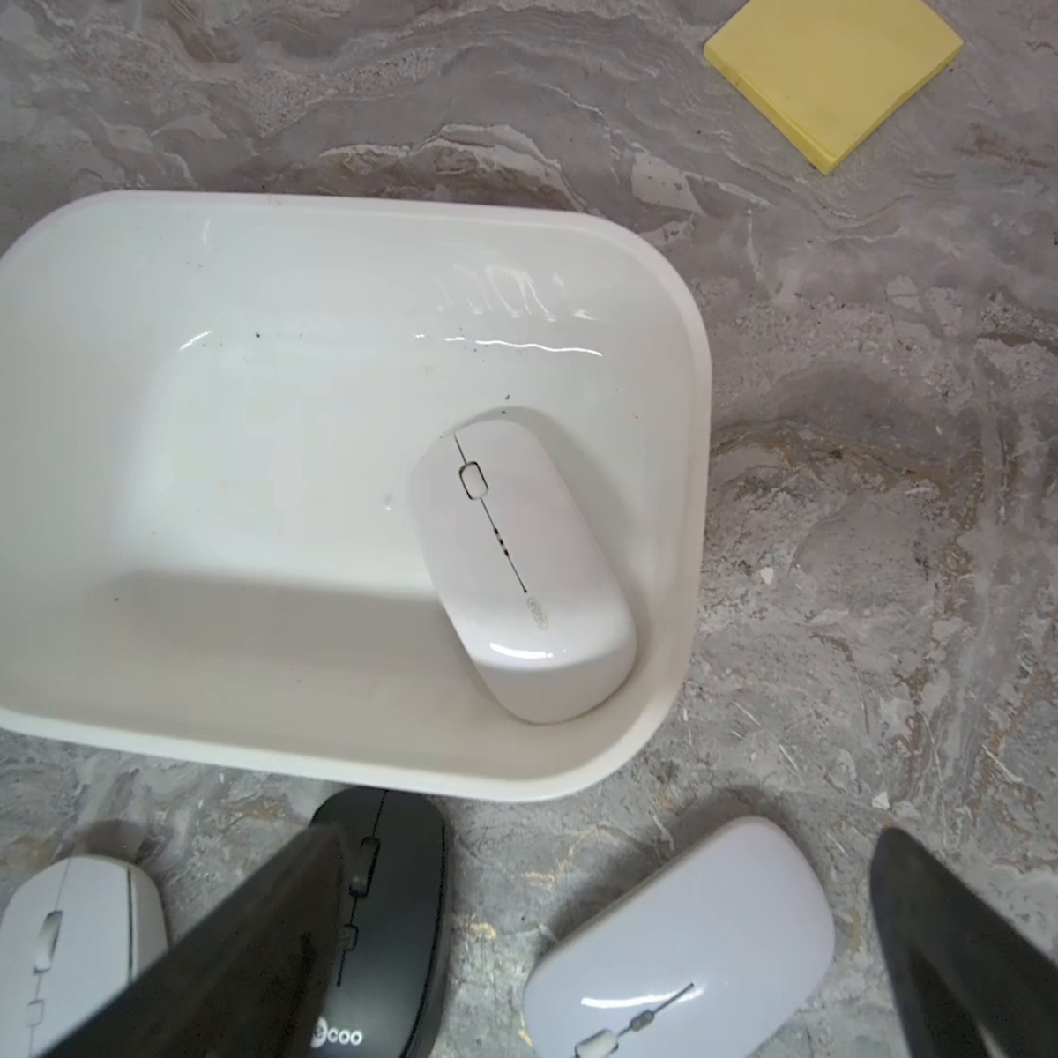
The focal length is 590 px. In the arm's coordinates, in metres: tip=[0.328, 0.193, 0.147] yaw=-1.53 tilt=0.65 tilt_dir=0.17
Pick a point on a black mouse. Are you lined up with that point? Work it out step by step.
Black mouse: pixel (385, 1001)
Spot straight below the gripper: (634, 765)
Error right in the picture ~ -0.083 m
Error up in the picture ~ -0.079 m
Picture right, in the arm's axes = (cos(yaw), sin(yaw)) = (cos(-1.53), sin(-1.53)) = (0.041, -0.999)
Picture up, in the arm's axes = (-sin(yaw), cos(yaw)) = (0.999, 0.041)
Move = error right * picture right + error up * picture up = -0.083 * (0.041, -0.999) + (-0.079) * (0.999, 0.041) = (-0.082, 0.080) m
Target = tip + move = (0.328, 0.193) + (-0.082, 0.080) = (0.246, 0.273) m
Distance to move = sqrt((-0.082)**2 + 0.080**2) = 0.115 m
Lined up (within 0.02 m)? 0.115 >= 0.02, so no
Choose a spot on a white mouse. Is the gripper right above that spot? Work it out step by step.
White mouse: pixel (526, 585)
Spot straight below the gripper: (634, 765)
Error right in the picture ~ -0.039 m
Error up in the picture ~ 0.049 m
Picture right, in the arm's axes = (cos(yaw), sin(yaw)) = (cos(-1.53), sin(-1.53)) = (0.041, -0.999)
Picture up, in the arm's axes = (-sin(yaw), cos(yaw)) = (0.999, 0.041)
Move = error right * picture right + error up * picture up = -0.039 * (0.041, -0.999) + 0.049 * (0.999, 0.041) = (0.047, 0.041) m
Target = tip + move = (0.328, 0.193) + (0.047, 0.041) = (0.375, 0.234) m
Distance to move = sqrt(0.047**2 + 0.041**2) = 0.062 m
Lined up (within 0.02 m)? 0.062 >= 0.02, so no
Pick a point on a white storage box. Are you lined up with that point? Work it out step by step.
White storage box: pixel (220, 361)
Spot straight below the gripper: (634, 765)
Error right in the picture ~ -0.177 m
Error up in the picture ~ 0.138 m
Picture right, in the arm's axes = (cos(yaw), sin(yaw)) = (cos(-1.53), sin(-1.53)) = (0.041, -0.999)
Picture up, in the arm's axes = (-sin(yaw), cos(yaw)) = (0.999, 0.041)
Move = error right * picture right + error up * picture up = -0.177 * (0.041, -0.999) + 0.138 * (0.999, 0.041) = (0.131, 0.182) m
Target = tip + move = (0.328, 0.193) + (0.131, 0.182) = (0.459, 0.375) m
Distance to move = sqrt(0.131**2 + 0.182**2) = 0.224 m
Lined up (within 0.02 m)? 0.224 >= 0.02, so no
